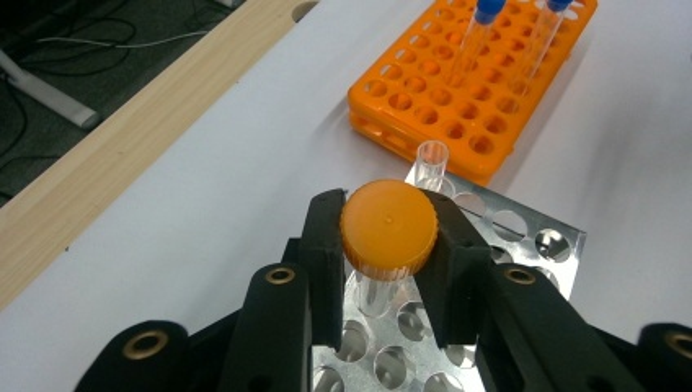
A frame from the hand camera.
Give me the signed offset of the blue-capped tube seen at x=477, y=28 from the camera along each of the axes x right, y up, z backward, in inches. (3.3, 4.2, -8.9)
